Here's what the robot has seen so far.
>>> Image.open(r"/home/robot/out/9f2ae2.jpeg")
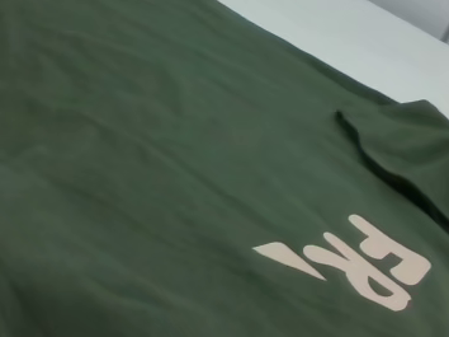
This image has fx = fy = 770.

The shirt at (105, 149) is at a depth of 0.365 m.
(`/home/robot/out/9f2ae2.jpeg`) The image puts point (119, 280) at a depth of 0.271 m.
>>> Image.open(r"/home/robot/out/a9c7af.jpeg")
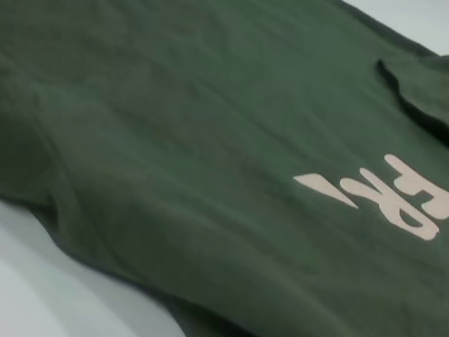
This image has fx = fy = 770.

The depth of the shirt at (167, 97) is 0.388 m.
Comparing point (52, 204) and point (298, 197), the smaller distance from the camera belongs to point (52, 204).
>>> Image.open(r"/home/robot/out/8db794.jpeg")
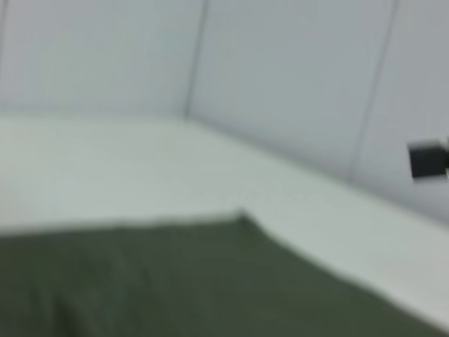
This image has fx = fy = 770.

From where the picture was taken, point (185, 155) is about 1.099 m away.
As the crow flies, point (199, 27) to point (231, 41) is 0.066 m.
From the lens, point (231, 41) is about 1.294 m away.
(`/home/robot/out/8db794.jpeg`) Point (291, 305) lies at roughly 0.662 m from the camera.
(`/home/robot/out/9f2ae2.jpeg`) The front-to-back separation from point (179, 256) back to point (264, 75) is 0.234 m.
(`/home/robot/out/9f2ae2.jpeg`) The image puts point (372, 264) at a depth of 0.381 m.
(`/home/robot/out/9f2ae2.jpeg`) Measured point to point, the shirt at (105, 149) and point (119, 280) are 0.108 m apart.
